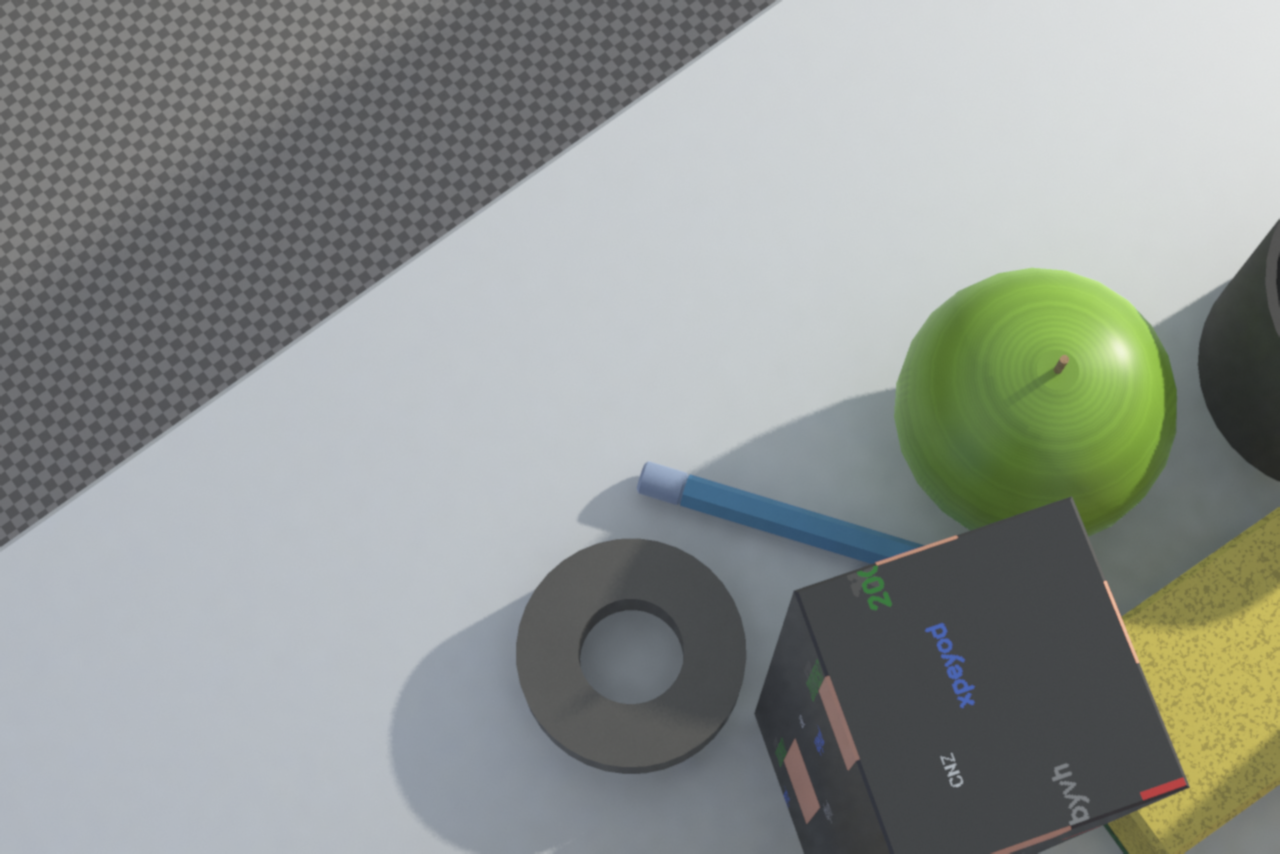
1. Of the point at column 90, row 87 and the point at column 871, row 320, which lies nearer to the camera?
The point at column 871, row 320.
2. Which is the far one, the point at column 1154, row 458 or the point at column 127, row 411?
The point at column 127, row 411.
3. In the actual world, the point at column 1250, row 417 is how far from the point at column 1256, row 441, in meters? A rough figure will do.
~0.01m.
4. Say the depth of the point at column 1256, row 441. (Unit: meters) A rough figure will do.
~0.66m.
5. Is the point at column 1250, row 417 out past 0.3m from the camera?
Yes.
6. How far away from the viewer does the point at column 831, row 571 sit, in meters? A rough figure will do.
~0.67m.
